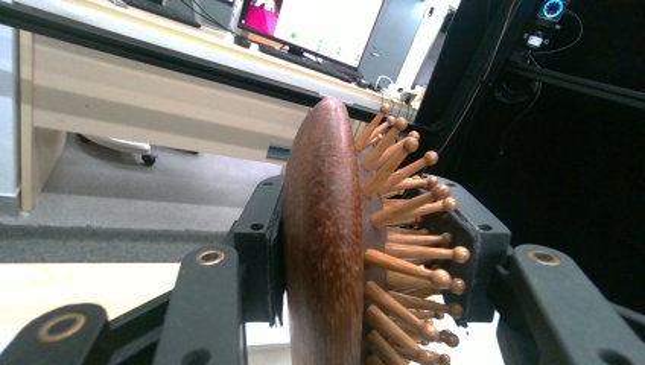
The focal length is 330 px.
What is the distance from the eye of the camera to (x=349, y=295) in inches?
2.69

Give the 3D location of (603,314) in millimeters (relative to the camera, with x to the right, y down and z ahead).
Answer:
(48, 23, 56)

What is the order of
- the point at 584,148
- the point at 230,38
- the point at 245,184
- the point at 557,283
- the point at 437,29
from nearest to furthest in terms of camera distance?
the point at 557,283 < the point at 584,148 < the point at 230,38 < the point at 245,184 < the point at 437,29

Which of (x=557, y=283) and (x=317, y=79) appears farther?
(x=317, y=79)

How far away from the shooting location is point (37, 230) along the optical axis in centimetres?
107.8

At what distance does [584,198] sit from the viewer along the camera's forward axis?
3.424ft

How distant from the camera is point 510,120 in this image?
1270 millimetres

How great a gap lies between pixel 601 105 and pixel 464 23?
19.58 inches

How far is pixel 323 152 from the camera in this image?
0.08 metres

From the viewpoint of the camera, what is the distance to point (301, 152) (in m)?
0.08

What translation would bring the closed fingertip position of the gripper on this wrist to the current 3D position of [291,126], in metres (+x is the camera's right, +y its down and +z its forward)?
(-0.143, -0.240, 1.267)

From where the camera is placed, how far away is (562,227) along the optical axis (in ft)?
3.59

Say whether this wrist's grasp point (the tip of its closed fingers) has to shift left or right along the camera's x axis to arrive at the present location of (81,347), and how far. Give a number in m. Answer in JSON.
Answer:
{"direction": "left", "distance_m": 0.047}

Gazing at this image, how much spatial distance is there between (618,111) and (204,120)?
1.34 meters

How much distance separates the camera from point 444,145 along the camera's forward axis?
1266 millimetres

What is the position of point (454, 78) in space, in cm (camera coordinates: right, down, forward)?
(48.3, -38.6, 121.4)

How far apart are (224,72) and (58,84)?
56.9 cm

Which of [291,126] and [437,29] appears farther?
[437,29]

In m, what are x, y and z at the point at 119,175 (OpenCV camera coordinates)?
(-0.932, -0.032, 1.501)

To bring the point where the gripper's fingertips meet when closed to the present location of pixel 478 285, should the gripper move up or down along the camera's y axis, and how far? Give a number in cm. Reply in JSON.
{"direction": "down", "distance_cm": 1.8}

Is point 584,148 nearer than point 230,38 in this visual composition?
Yes

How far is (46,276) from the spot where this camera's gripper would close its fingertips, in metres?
0.32

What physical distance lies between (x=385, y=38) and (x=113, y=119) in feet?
13.94

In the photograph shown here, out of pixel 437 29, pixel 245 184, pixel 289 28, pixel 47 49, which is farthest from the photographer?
pixel 437 29

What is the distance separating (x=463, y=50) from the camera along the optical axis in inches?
46.05

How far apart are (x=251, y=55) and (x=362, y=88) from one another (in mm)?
539

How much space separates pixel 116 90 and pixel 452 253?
126.2 centimetres
